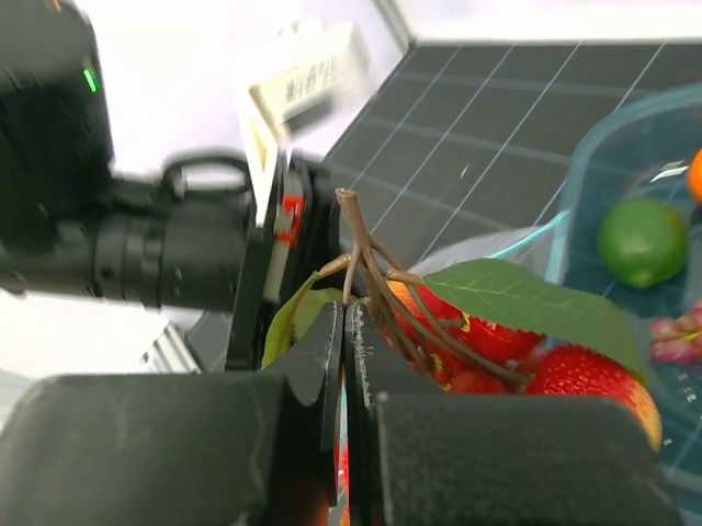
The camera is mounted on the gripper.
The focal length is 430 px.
Pixel (661, 317) appears at a camera distance of 372mm.
Pixel (219, 90) appears at a camera distance of 702mm.
Pixel (58, 130) appears at a camera distance of 125mm.
Pixel (533, 299) appears at a camera distance of 147mm.
